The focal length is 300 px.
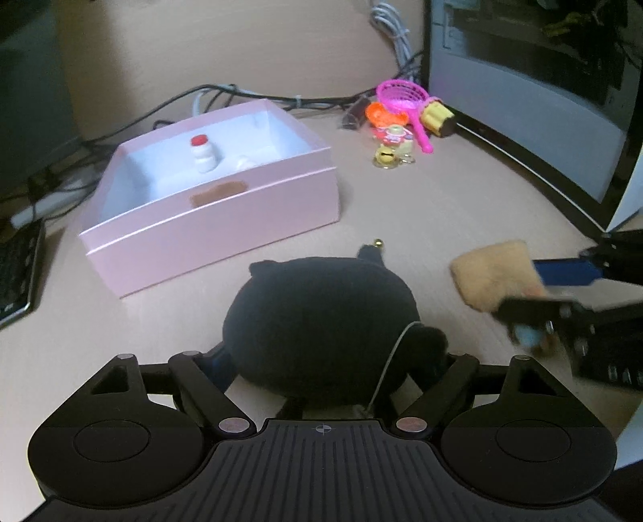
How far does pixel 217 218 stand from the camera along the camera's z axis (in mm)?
200

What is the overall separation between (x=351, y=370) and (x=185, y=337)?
0.131 m

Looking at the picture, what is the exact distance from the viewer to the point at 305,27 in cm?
36.2

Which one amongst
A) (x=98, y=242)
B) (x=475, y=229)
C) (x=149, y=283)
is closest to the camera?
(x=98, y=242)

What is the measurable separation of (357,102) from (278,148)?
0.165 metres

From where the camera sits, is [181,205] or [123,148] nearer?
[181,205]

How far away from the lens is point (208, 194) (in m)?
0.186

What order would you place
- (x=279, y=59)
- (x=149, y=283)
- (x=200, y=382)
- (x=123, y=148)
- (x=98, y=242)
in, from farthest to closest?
(x=279, y=59) → (x=123, y=148) → (x=149, y=283) → (x=98, y=242) → (x=200, y=382)

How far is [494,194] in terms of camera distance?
0.914 feet

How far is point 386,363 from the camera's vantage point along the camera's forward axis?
3.84 inches

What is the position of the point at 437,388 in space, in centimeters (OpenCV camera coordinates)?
(3.3, 3.6, 7.6)

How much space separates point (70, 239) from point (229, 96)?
311mm

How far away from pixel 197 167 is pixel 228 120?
7.1cm

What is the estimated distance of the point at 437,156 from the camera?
340 mm

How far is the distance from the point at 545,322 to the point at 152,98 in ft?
1.749

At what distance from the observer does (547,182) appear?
26.4 cm

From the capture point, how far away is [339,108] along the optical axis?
45.9cm

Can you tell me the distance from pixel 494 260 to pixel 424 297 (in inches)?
2.20

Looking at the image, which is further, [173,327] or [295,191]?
[295,191]

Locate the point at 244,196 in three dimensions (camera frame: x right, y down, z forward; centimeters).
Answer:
(-5.4, -4.6, 19.9)

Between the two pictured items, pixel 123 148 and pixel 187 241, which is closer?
pixel 187 241

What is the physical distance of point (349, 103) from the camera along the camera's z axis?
0.445 metres

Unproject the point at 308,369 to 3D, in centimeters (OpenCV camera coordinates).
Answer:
(-0.5, 3.5, 9.5)
